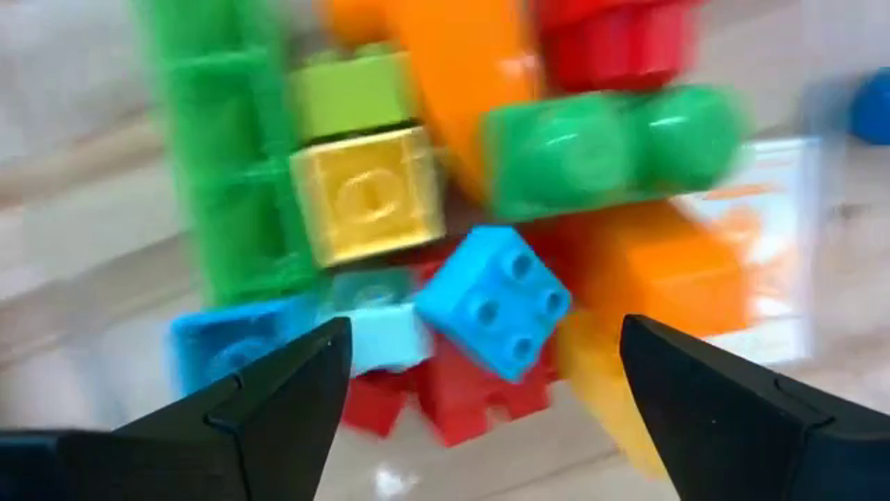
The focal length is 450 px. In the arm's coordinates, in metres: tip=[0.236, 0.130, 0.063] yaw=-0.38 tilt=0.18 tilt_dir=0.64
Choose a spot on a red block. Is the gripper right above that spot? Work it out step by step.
Red block: pixel (616, 43)
Where the gripper would land: (482, 316)
Error right in the image ~ 0.037 m
Error up in the image ~ 0.072 m
Image right, in the arm's axes = (cos(yaw), sin(yaw)) = (cos(-0.38), sin(-0.38)) = (0.929, -0.371)
Image up, in the arm's axes = (-sin(yaw), cos(yaw)) = (0.371, 0.929)
Move = error right * image right + error up * image up = 0.037 * (0.929, -0.371) + 0.072 * (0.371, 0.929) = (0.061, 0.053) m
Goal = tip + move = (0.236, 0.130) + (0.061, 0.053) = (0.297, 0.183) m
Length of the move = sqrt(0.061**2 + 0.053**2) = 0.081 m
Lined up (within 0.02 m)? 0.081 >= 0.02, so no
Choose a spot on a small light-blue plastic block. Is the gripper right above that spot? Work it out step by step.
Small light-blue plastic block: pixel (495, 301)
Where the gripper would land: (482, 316)
Error right in the image ~ 0.004 m
Error up in the image ~ 0.004 m
Image right, in the arm's axes = (cos(yaw), sin(yaw)) = (cos(-0.38), sin(-0.38)) = (0.929, -0.371)
Image up, in the arm's axes = (-sin(yaw), cos(yaw)) = (0.371, 0.929)
Move = error right * image right + error up * image up = 0.004 * (0.929, -0.371) + 0.004 * (0.371, 0.929) = (0.005, 0.002) m
Goal = tip + move = (0.236, 0.130) + (0.005, 0.002) = (0.241, 0.132) m
Length of the move = sqrt(0.005**2 + 0.002**2) = 0.005 m
Lined up (within 0.02 m)? 0.005 < 0.02, so yes
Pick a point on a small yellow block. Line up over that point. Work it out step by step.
Small yellow block: pixel (366, 176)
Where the gripper would land: (482, 316)
Error right in the image ~ -0.031 m
Error up in the image ~ 0.037 m
Image right, in the arm's axes = (cos(yaw), sin(yaw)) = (cos(-0.38), sin(-0.38)) = (0.929, -0.371)
Image up, in the arm's axes = (-sin(yaw), cos(yaw)) = (0.371, 0.929)
Move = error right * image right + error up * image up = -0.031 * (0.929, -0.371) + 0.037 * (0.371, 0.929) = (-0.015, 0.046) m
Goal = tip + move = (0.236, 0.130) + (-0.015, 0.046) = (0.221, 0.176) m
Length of the move = sqrt((-0.015)**2 + 0.046**2) = 0.048 m
Lined up already (within 0.02 m)? 0.048 >= 0.02, so no
